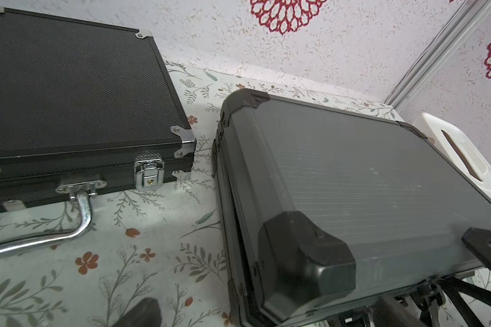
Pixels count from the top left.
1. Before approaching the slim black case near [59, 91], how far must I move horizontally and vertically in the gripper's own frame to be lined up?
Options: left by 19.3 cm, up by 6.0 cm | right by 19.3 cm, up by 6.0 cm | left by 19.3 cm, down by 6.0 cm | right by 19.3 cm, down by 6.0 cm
left by 19.3 cm, up by 6.0 cm
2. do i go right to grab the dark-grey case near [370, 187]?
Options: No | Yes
Yes
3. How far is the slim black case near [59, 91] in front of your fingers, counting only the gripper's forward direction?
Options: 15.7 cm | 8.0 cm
15.7 cm
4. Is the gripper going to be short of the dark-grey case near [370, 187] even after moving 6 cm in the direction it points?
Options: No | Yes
Yes
